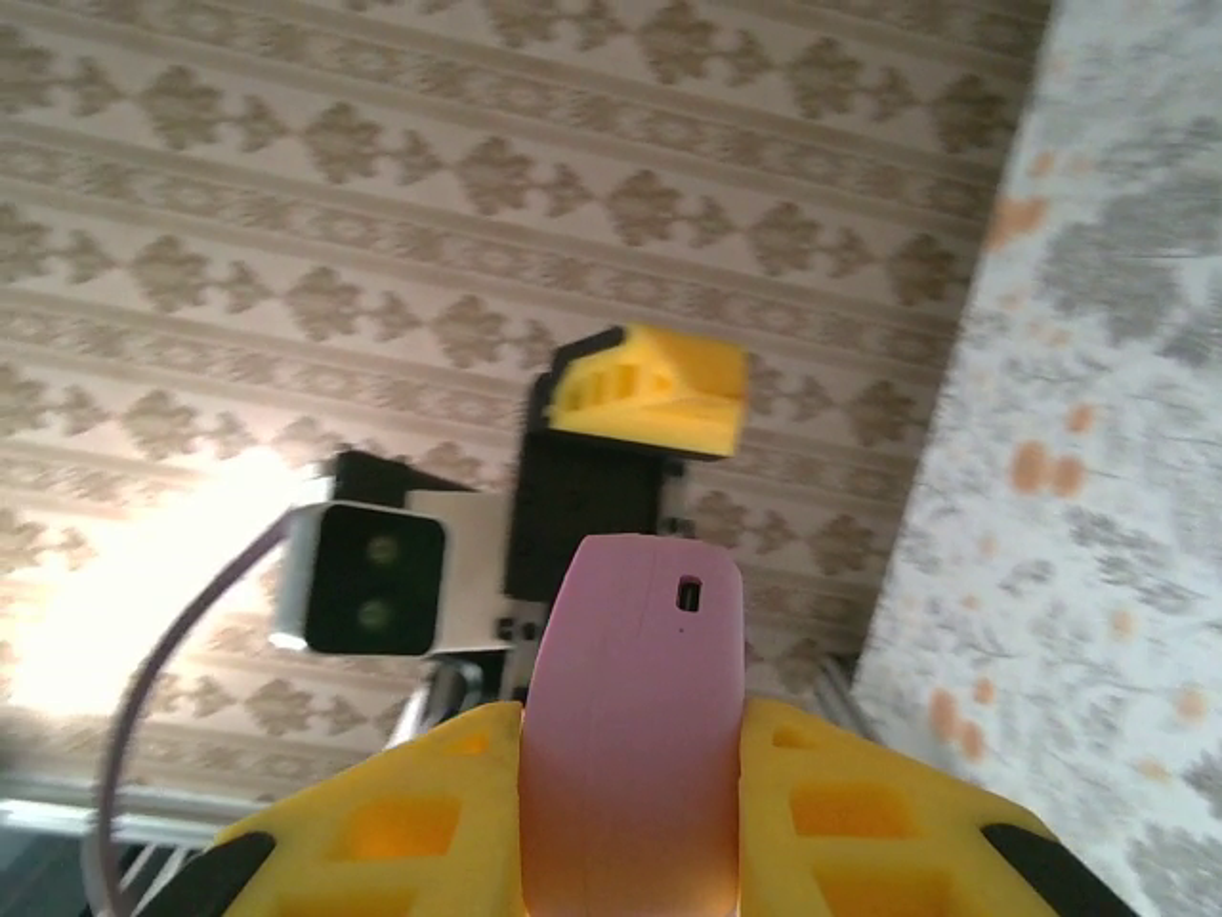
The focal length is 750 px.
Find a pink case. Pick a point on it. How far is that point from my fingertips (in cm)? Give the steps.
Where the fingertips would meet: at (626, 742), depth ~ 9.3 cm
Pink case: at (631, 707), depth ~ 8.5 cm
Ahead = object depth - fingertip depth = 8.5 - 9.3 = -0.8 cm
Right of the fingertips ~ 0.0 cm
Down from the fingertips ~ -0.7 cm
Total distance = sqrt(ahead**2 + right**2 + down**2) = sqrt((-0.8)**2 + 0.0**2 + (-0.7)**2) = 1.1 cm
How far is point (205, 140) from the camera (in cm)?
64.6
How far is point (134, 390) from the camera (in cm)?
69.6
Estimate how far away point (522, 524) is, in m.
0.238
